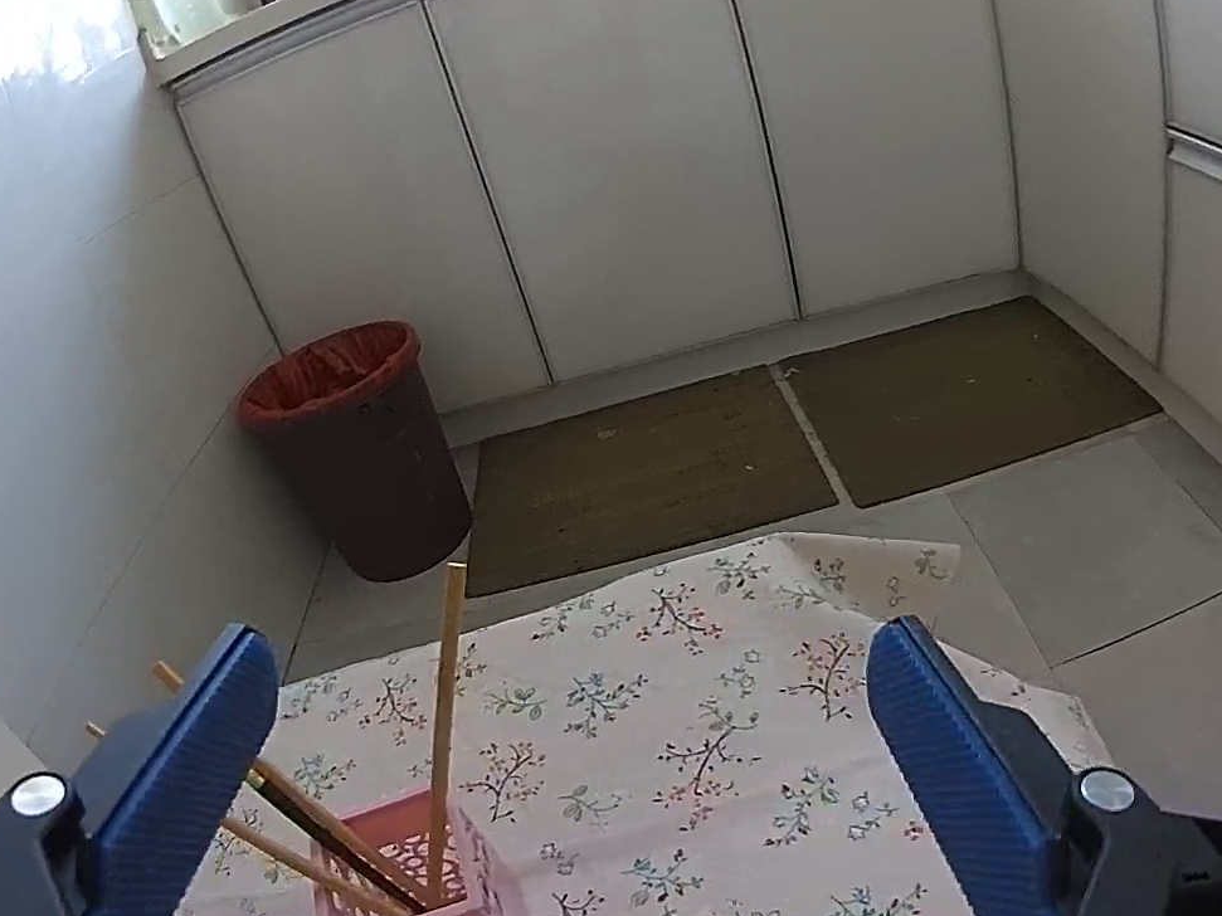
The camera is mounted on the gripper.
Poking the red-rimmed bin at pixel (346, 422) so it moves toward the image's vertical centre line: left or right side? Left
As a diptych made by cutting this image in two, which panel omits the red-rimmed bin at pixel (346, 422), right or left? Right
